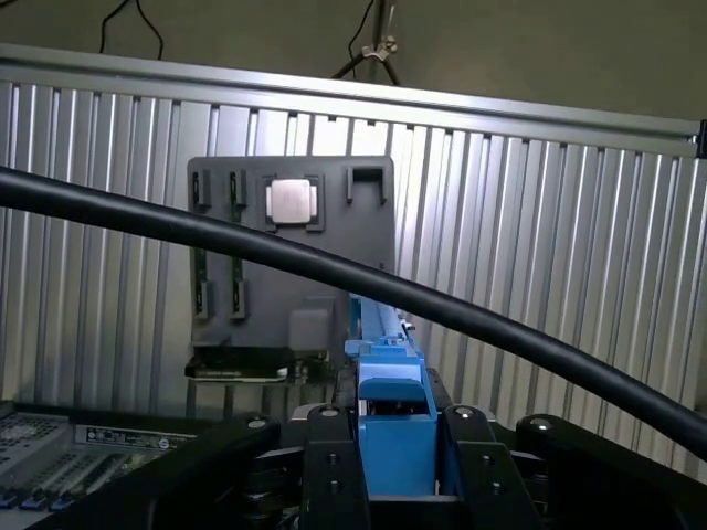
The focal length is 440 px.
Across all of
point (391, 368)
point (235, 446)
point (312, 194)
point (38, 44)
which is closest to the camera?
point (235, 446)

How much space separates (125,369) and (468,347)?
35.8cm

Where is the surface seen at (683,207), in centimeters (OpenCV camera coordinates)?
(34.9, -6.6, 45.5)

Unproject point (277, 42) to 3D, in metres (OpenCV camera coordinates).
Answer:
(-0.223, -0.674, 1.280)

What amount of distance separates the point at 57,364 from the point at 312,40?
3.809ft

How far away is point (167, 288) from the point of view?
0.44 metres

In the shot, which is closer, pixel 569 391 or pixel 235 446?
pixel 235 446

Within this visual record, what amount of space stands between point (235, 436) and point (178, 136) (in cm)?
40.7

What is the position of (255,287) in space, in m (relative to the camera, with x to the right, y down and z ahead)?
(-0.098, 0.018, 0.438)

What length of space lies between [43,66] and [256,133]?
8.84 inches

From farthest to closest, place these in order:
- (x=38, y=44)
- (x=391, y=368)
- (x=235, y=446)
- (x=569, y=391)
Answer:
(x=38, y=44), (x=569, y=391), (x=391, y=368), (x=235, y=446)

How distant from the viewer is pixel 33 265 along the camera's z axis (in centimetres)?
44.0

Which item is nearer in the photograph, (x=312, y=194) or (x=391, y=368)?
(x=391, y=368)

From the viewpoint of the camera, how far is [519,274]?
0.45 meters

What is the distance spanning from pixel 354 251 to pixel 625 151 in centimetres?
30.3

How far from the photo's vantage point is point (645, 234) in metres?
0.46

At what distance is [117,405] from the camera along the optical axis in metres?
0.45

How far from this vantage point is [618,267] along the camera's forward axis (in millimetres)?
454

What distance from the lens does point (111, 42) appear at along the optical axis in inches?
49.31

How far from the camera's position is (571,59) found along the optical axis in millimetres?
1329

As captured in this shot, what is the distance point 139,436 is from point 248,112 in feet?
1.13

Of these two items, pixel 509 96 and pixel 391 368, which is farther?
pixel 509 96

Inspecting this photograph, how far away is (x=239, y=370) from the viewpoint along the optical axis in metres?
0.37
